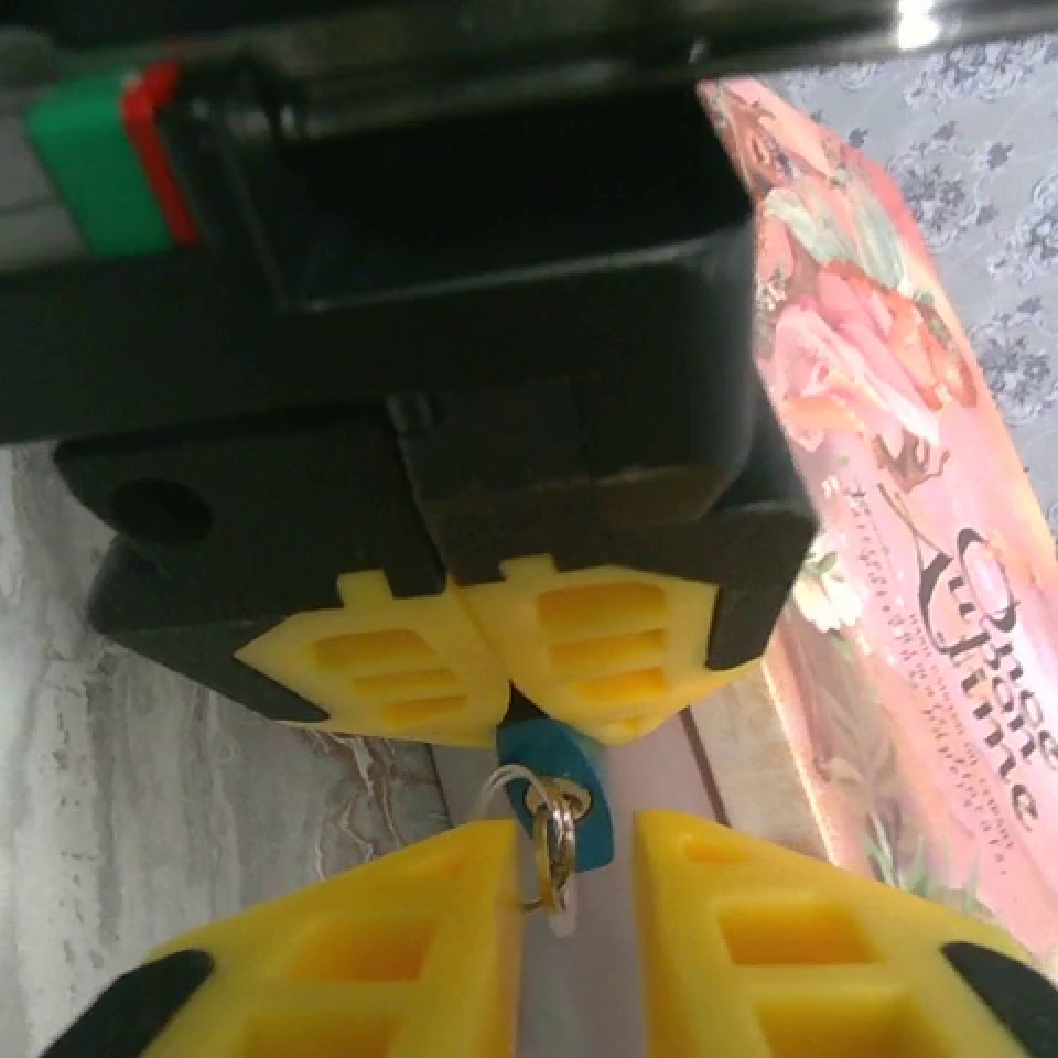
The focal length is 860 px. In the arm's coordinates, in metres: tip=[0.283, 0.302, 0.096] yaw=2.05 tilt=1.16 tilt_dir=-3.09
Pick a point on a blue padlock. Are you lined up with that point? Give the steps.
Blue padlock: pixel (569, 776)
Spot straight below the gripper: (529, 866)
Error right in the image ≈ 0.004 m
Error up in the image ≈ 0.010 m
Image right, in the arm's axes = (cos(yaw), sin(yaw)) = (cos(2.05), sin(2.05)) = (-0.461, 0.887)
Image up, in the arm's axes = (-sin(yaw), cos(yaw)) = (-0.887, -0.461)
Move = error right × image right + error up × image up = 0.004 × (-0.461, 0.887) + 0.010 × (-0.887, -0.461) = (-0.011, -0.001) m
Goal = tip + move = (0.283, 0.302) + (-0.011, -0.001) = (0.272, 0.301) m
Length of the move = √((-0.011)² + (-0.001)²) = 0.011 m
Lined up (within 0.02 m)? 0.011 < 0.02, so yes
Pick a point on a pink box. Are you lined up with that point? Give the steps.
Pink box: pixel (918, 508)
Spot straight below the gripper: (529, 866)
Error right in the image ≈ 0.097 m
Error up in the image ≈ 0.083 m
Image right, in the arm's axes = (cos(yaw), sin(yaw)) = (cos(2.05), sin(2.05)) = (-0.461, 0.887)
Image up, in the arm's axes = (-sin(yaw), cos(yaw)) = (-0.887, -0.461)
Move = error right × image right + error up × image up = 0.097 × (-0.461, 0.887) + 0.083 × (-0.887, -0.461) = (-0.118, 0.048) m
Goal = tip + move = (0.283, 0.302) + (-0.118, 0.048) = (0.165, 0.350) m
Length of the move = √((-0.118)² + 0.048²) = 0.127 m
Lined up (within 0.02 m)? 0.127 ≥ 0.02, so no
